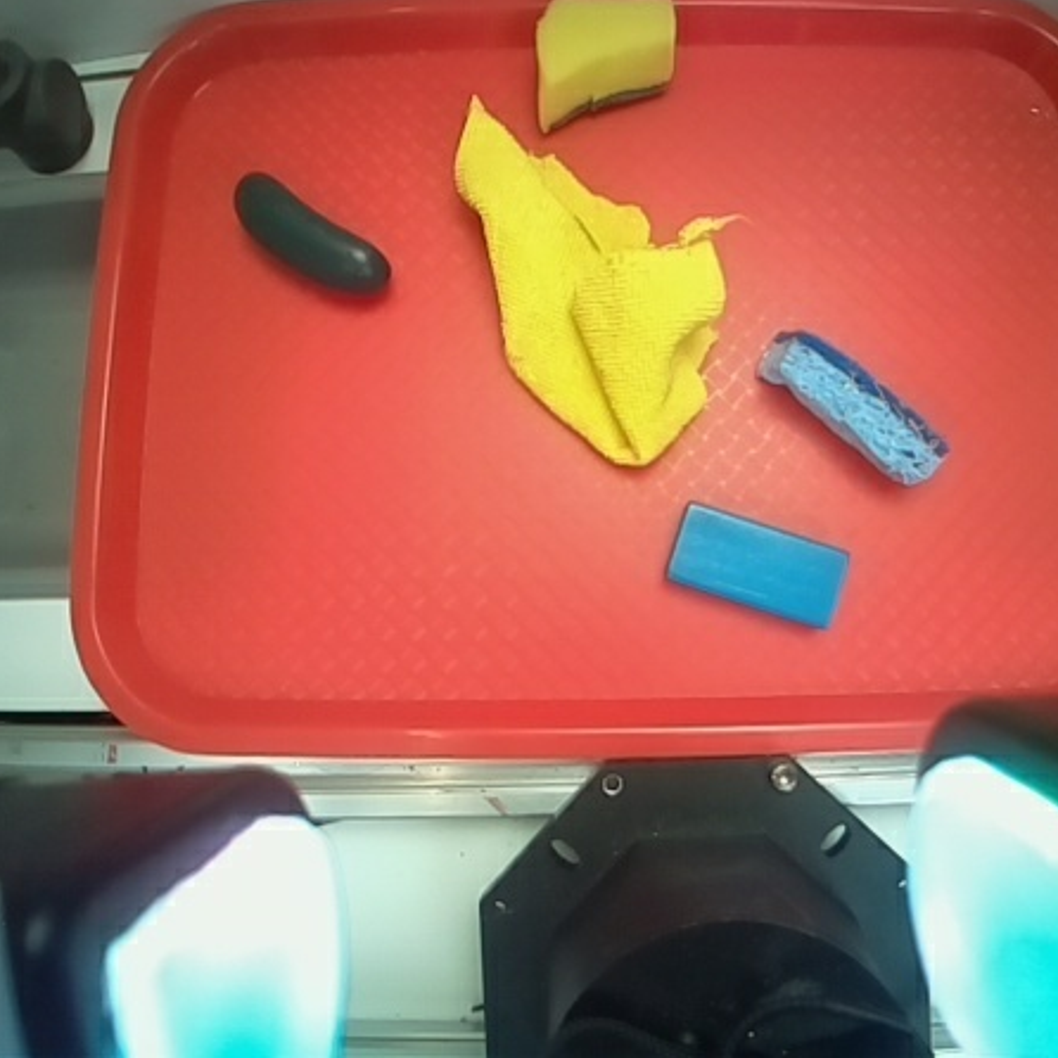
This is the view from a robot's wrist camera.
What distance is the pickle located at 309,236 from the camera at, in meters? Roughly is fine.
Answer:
0.28 meters.
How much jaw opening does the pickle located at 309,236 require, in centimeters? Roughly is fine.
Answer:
2 centimeters.
